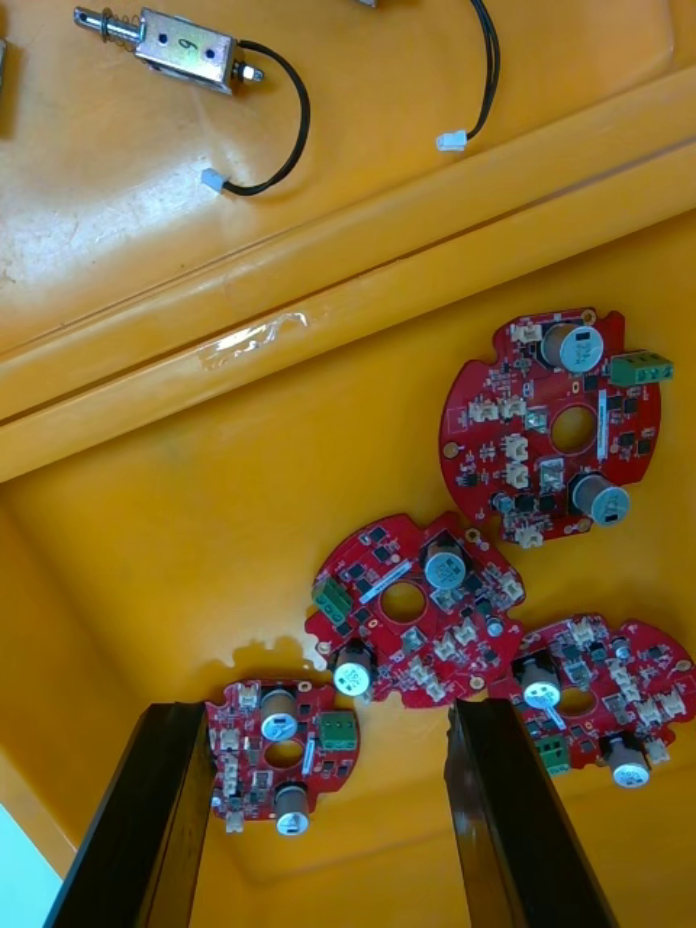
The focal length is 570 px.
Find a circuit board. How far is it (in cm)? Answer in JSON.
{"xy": [457, 643], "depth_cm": 24.5}
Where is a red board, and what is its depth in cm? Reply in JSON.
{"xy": [653, 664], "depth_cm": 24.8}
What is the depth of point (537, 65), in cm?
18.7
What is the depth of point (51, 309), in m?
0.215
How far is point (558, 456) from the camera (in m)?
0.222
